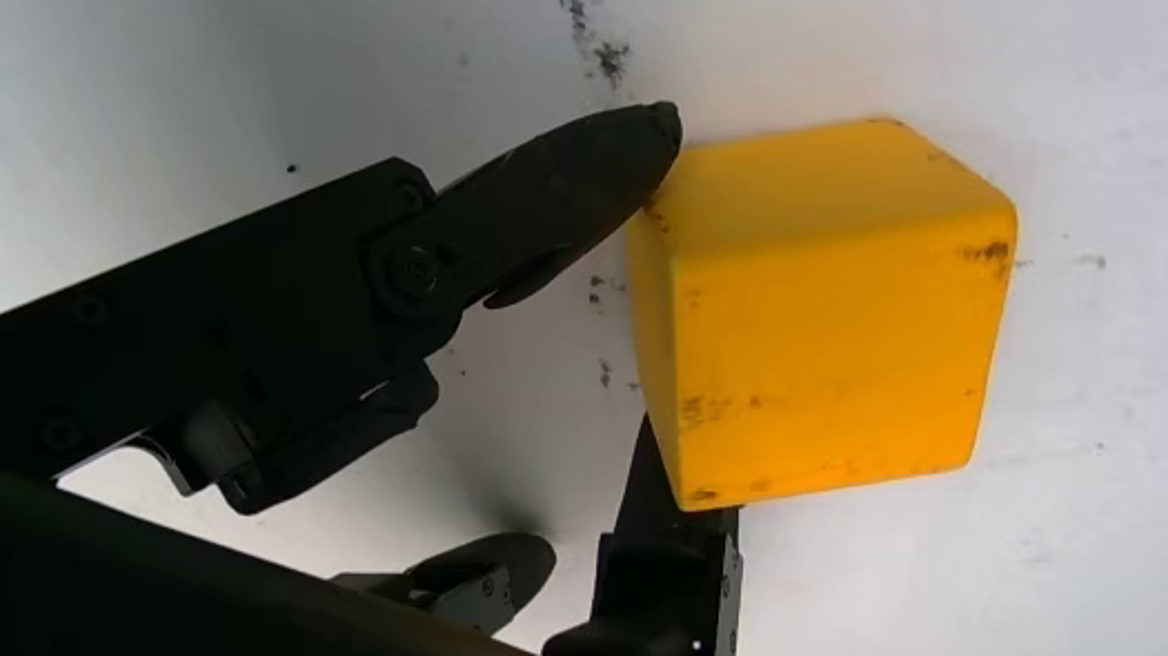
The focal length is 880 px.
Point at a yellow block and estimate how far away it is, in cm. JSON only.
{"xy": [824, 301], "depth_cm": 12.1}
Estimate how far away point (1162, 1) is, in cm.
14.4
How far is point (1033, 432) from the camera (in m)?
0.221
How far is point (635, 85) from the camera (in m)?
0.153
